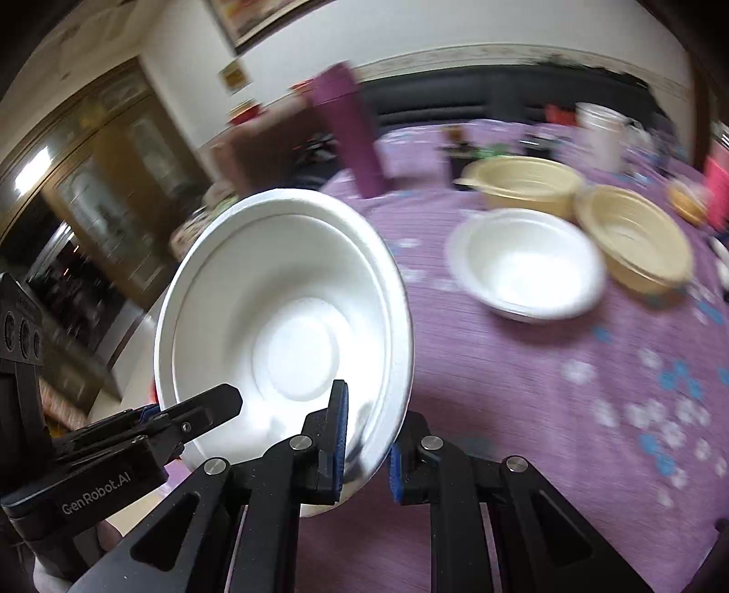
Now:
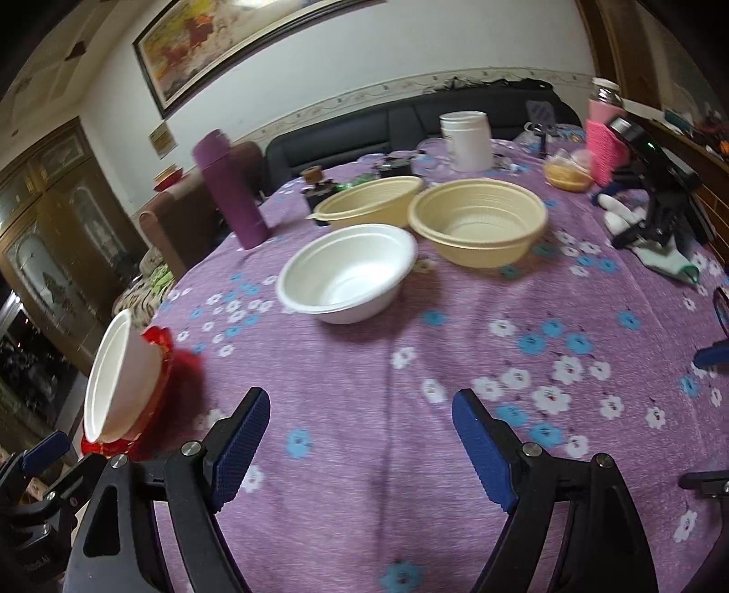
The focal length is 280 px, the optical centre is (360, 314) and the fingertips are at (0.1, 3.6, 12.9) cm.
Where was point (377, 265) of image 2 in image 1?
[549, 261]
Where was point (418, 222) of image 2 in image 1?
[596, 230]
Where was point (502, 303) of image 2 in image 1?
[649, 332]
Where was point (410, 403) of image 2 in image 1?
[584, 422]
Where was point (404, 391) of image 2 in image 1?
[579, 408]
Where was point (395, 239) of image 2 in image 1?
[574, 240]
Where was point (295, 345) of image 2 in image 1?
[456, 332]
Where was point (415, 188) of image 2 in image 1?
[575, 182]
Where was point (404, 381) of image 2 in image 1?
[579, 397]
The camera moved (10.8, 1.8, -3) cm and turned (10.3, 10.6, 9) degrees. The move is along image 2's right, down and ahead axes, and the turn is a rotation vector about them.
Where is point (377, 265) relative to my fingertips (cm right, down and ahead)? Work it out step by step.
Same point in image 1: (549, 261)
Lens distortion: too large to triangulate
Depth by eye ≈ 29.0 cm
Right of the camera = (x - centre x) * depth / focal length = (377 - 360) * 29.0 / 280 = 1.8 cm
Down from the camera = (y - centre y) * depth / focal length = (265 - 314) * 29.0 / 280 = -5.1 cm
From the fingertips = (right, down, depth) - fingertips = (1.8, -5.1, 29.0) - (0.1, 3.6, 12.9) = (1.7, -8.7, 16.1) cm
Is that point where the fingertips would close? no
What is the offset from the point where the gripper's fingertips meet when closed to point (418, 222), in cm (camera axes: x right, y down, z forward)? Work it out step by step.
Same point in image 1: (596, 230)
Lens distortion: too large to triangulate
Depth by eye ≈ 25.2 cm
Right of the camera ≈ 5.5 cm
Down from the camera ≈ -8.8 cm
From the fingertips = (right, down, depth) - fingertips = (5.5, -8.8, 25.2) - (0.1, 3.6, 12.9) = (5.4, -12.4, 12.3) cm
Is that point where the fingertips would close? no
